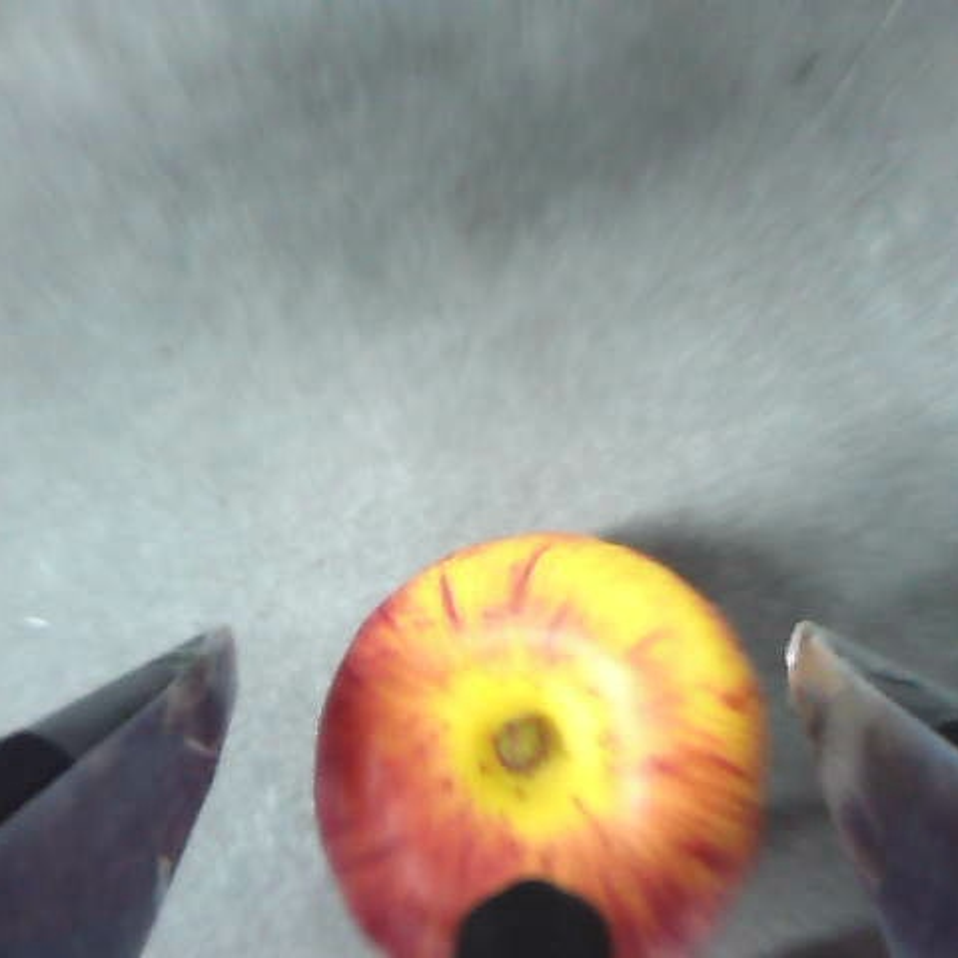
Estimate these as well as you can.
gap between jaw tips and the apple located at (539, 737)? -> Estimated at 1.6 cm.
